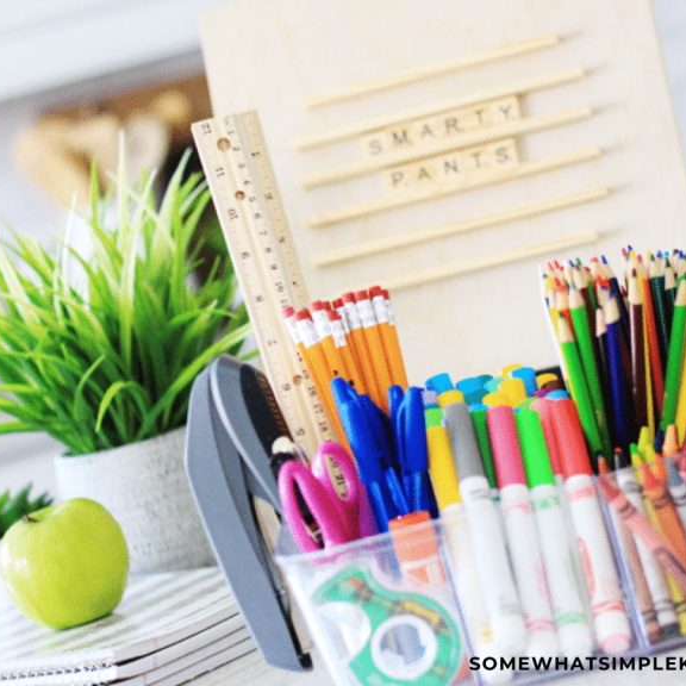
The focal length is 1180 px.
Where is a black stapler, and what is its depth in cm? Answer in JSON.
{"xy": [230, 493], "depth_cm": 62.5}
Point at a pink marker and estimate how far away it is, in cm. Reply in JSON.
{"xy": [591, 534], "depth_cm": 54.9}
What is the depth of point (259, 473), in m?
0.62
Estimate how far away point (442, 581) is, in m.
0.56
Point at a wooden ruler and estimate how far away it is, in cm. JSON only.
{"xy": [263, 262], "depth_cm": 71.0}
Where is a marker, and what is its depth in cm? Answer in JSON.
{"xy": [460, 548], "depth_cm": 55.2}
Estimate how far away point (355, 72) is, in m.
0.96
